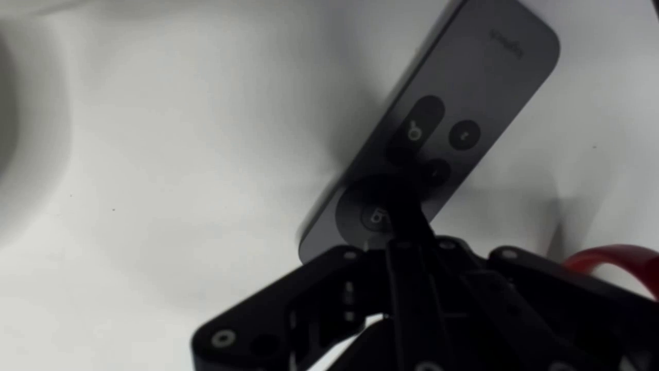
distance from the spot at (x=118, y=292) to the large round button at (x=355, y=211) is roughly 125 millimetres
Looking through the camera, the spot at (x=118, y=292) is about 189 millimetres away.
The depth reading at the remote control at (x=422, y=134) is 160 millimetres.
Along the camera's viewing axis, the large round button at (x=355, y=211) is 172 millimetres out.
